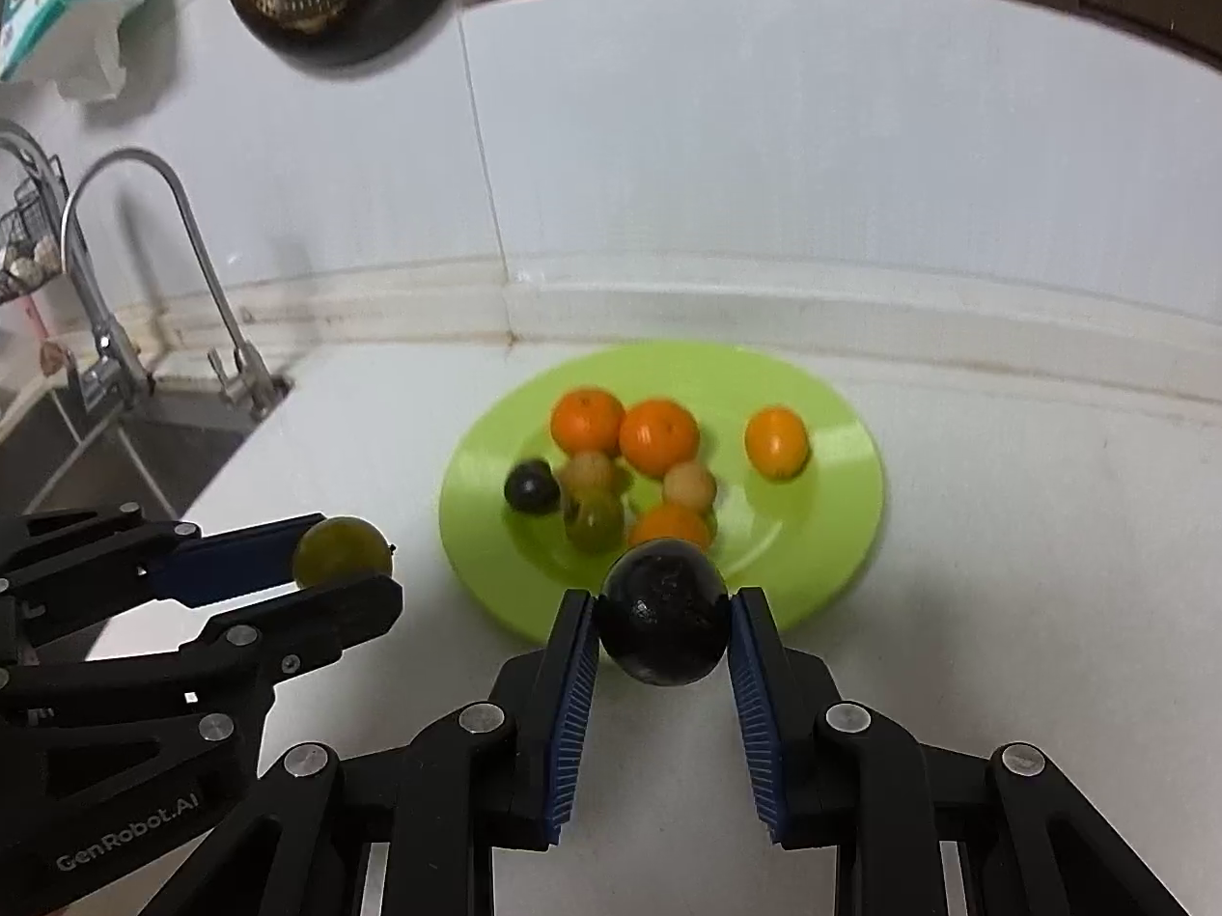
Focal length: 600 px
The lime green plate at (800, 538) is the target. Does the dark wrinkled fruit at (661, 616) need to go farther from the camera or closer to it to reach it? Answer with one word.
Farther.

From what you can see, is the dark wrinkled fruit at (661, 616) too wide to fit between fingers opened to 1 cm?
Yep.

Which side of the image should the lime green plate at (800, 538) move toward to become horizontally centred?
Left.

